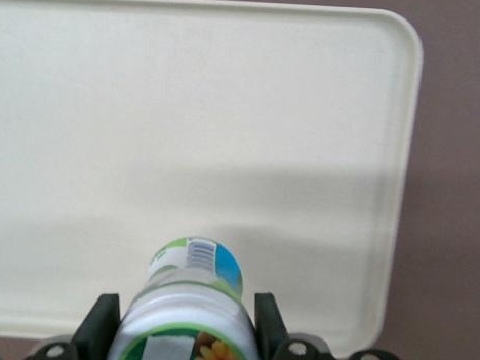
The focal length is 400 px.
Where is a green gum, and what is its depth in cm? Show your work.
Pixel: (185, 335)
Edge pixels: (119, 327), (252, 327)
Span in pixels = 252 - 119 = 133 px
Actual span ≈ 4.5 cm
Depth = focal length · actual span / span in pixels = 400 · 4.5 / 133 = 13.5 cm
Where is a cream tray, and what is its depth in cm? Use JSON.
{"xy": [146, 121], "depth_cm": 29.9}
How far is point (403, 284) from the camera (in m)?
0.320
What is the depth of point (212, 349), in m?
0.126
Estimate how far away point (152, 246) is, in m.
0.318
